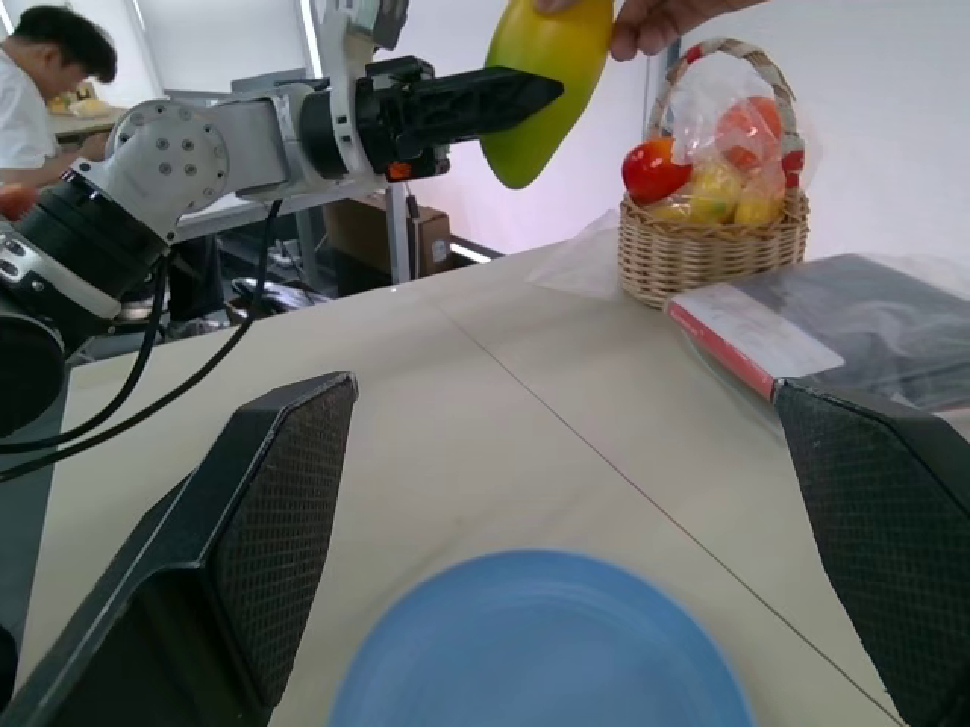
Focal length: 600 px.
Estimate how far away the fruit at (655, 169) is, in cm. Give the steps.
Physical span ≈ 6.4 cm
Endpoints: (642, 144), (668, 195)
Span in the image = √((668 − 642)² + (195 − 144)²) = 57 px
Depth = focal length × physical span / span in the image = 600 × 6.4 / 57 = 67.4 cm
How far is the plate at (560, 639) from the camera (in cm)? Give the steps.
Physical span ≈ 17.7 cm
Endpoints: (366, 639), (711, 639)
Span in the image = 711 − 366 = 345 px
Depth = focal length × physical span / span in the image = 600 × 17.7 / 345 = 30.8 cm
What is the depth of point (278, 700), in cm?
6.8
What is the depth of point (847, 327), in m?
0.491
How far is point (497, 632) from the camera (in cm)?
32.9
